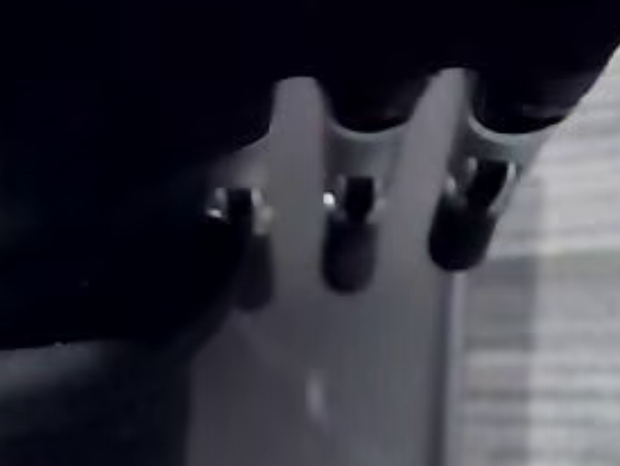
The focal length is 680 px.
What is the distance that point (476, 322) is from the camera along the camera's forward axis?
0.619 m

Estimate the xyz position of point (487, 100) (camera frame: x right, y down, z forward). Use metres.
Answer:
(0.027, -0.020, 0.112)

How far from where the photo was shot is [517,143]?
136 millimetres

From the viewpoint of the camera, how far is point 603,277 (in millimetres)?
574

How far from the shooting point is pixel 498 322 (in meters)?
0.607

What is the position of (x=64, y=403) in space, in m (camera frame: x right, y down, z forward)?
(-0.021, 0.014, 0.056)

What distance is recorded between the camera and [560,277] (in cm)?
59.2

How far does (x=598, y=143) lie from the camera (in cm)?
60.4

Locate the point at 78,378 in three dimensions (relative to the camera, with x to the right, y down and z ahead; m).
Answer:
(-0.020, 0.012, 0.056)

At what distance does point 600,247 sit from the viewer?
582 mm

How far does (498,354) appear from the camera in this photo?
0.600 m

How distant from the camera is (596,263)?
58.0 centimetres
